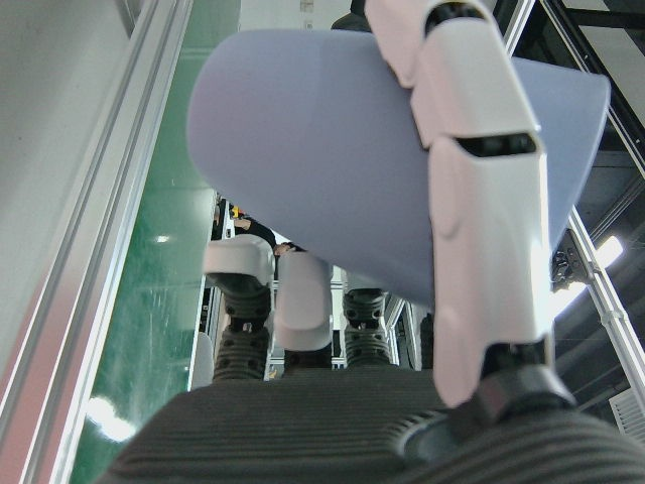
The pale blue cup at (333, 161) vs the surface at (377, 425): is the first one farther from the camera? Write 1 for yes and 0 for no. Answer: 1
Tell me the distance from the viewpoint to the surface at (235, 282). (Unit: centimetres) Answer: about 16.1 cm
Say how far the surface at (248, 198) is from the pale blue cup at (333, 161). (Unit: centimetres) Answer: about 3.9 cm
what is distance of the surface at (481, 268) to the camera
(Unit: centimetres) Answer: about 7.5 cm
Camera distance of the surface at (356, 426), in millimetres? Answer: about 86 mm
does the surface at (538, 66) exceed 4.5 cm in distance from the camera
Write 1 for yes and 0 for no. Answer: 1
